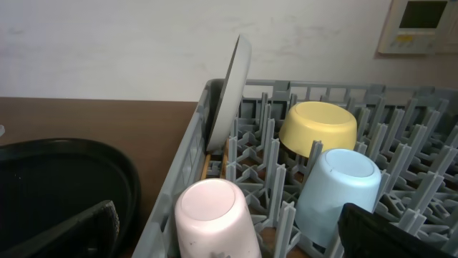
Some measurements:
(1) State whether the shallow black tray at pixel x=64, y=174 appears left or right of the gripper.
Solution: left
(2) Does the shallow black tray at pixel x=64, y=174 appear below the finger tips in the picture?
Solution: no
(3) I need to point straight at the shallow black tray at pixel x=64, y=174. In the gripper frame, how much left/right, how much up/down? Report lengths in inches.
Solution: left 10 and down 6
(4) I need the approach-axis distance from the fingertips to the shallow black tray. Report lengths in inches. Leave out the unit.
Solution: 9
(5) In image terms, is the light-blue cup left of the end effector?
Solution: no
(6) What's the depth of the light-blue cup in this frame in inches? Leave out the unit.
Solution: 8
